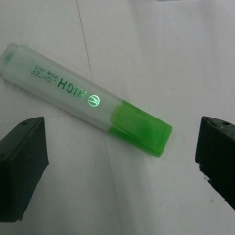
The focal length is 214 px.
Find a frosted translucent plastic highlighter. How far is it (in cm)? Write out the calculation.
Position in the image: (84, 100)
Edges: (1, 55), (167, 141)
Size in the image = √((167 − 1)² + (141 − 55)²) = 187 px
True size ≈ 12.1 cm
Distance from the camera = focal length × true size / size in the image = 214 × 12.1 / 187 = 13.8 cm
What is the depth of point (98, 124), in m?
0.14
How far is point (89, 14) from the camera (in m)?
0.16
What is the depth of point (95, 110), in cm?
13.8
